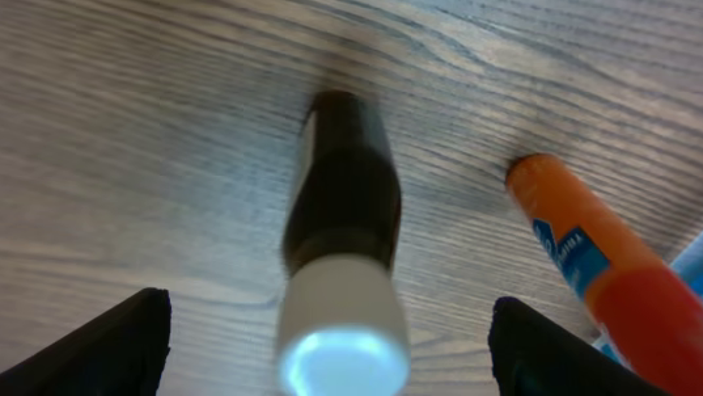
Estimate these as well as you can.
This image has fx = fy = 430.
Q: Always grabbing the leftmost remaining item in view, which of the dark bottle at (343, 341) or the orange tube gets picked second?
A: The orange tube.
Q: If this photo were flipped top to bottom, would the orange tube appear to the left or right of the dark bottle at (343, 341)?
A: Right.
